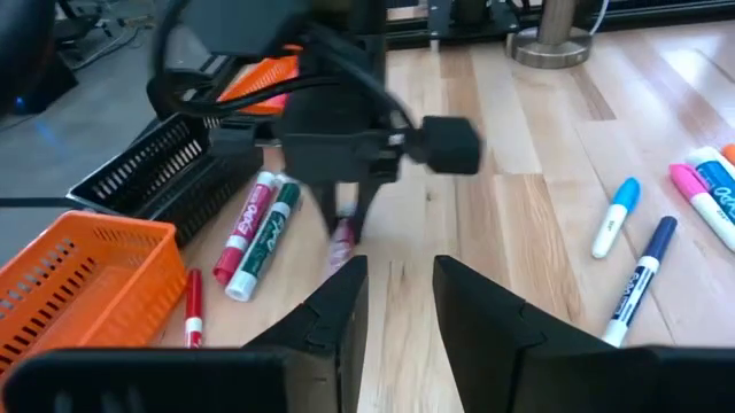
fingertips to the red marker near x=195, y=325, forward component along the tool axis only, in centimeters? roughly 12.2 cm
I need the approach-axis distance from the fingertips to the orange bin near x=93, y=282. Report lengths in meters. roughly 0.174 m
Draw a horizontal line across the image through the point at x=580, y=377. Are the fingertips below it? no
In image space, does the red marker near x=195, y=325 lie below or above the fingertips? below
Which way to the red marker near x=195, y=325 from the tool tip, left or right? left
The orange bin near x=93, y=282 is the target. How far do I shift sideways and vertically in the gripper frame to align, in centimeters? 24.4 cm left, then 10.9 cm down
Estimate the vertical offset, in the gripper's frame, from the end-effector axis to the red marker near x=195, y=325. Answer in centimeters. 11.2 cm down
